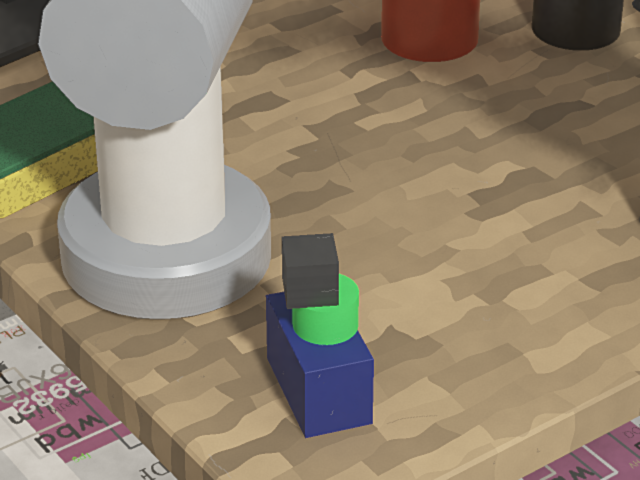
depth of the point at [89, 131]
It's roughly 1.154 meters from the lens.

I'd like the distance from the camera to the block near [319, 375].
Depth: 0.958 meters.

How far is the point at [639, 367] from me, looking through this camera?
Estimated at 1.025 meters.

